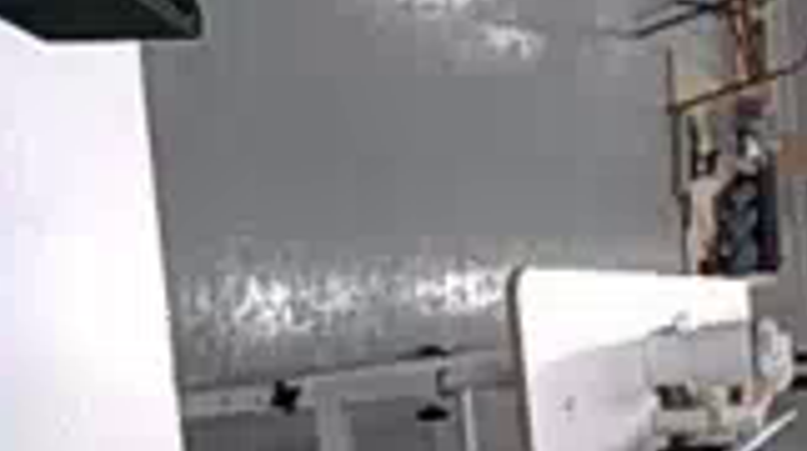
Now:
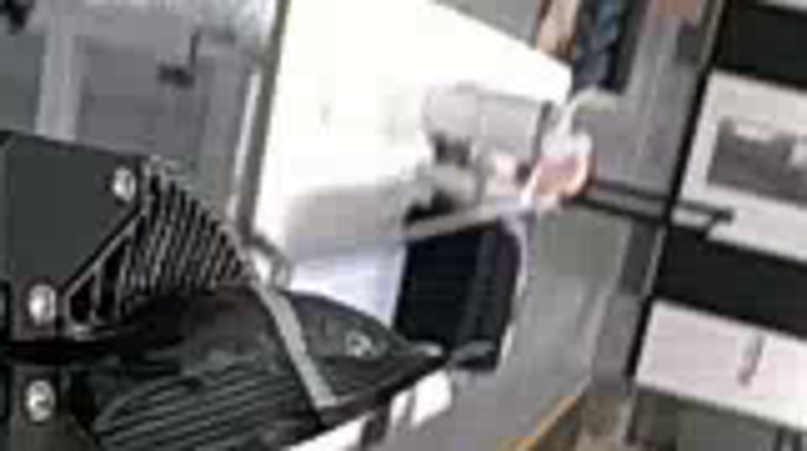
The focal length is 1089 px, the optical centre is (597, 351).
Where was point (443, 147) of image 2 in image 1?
[667, 394]
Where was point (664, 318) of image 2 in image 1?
out of view
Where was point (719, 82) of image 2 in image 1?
out of view
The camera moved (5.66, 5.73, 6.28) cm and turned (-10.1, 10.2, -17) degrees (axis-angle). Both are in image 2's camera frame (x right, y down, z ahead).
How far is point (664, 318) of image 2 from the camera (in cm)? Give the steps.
Match in image 1: out of view, so can't triangulate
Depth ~ 973.7 cm
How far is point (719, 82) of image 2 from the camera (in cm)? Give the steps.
Match in image 1: out of view, so can't triangulate
Depth ~ 941.6 cm
